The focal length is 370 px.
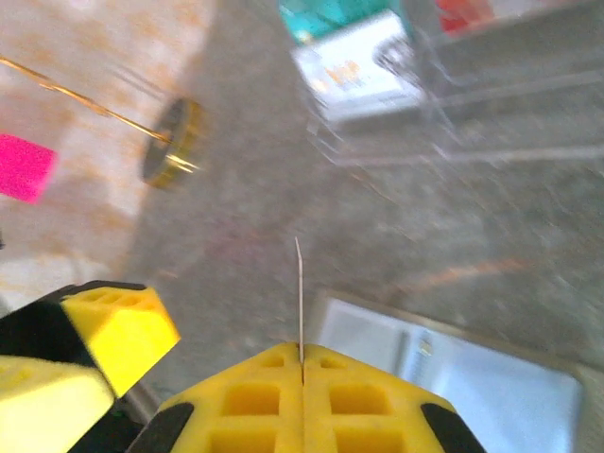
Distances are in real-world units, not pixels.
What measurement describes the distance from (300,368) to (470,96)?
0.196 metres

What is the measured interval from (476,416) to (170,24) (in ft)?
2.594

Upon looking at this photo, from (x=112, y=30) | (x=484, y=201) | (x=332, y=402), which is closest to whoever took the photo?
(x=332, y=402)

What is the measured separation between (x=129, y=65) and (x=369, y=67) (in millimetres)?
594

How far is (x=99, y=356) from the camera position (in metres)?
0.180

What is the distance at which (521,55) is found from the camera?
18.4cm

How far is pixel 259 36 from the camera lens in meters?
0.497

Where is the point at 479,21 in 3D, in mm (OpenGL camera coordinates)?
(89, 102, -181)

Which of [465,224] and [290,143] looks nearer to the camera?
[465,224]

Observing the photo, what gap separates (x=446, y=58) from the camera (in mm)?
201

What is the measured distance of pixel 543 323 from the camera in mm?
164

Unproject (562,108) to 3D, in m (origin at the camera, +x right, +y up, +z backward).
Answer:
(0.134, 0.061, -0.185)

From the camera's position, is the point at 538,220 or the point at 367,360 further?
the point at 367,360

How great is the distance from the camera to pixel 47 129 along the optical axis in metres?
0.595

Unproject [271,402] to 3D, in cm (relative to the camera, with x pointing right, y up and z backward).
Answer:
(-0.6, -3.4, -7.1)

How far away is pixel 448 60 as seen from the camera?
0.664ft

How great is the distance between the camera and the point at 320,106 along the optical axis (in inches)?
10.95

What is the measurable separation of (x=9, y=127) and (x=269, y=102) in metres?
0.437

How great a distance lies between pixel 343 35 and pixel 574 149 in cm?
14.2

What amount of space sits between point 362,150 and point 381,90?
0.187 feet

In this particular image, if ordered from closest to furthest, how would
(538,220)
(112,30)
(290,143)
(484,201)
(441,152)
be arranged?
1. (538,220)
2. (484,201)
3. (441,152)
4. (290,143)
5. (112,30)

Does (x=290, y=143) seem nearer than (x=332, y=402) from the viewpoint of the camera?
No

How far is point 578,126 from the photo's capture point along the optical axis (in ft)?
0.584
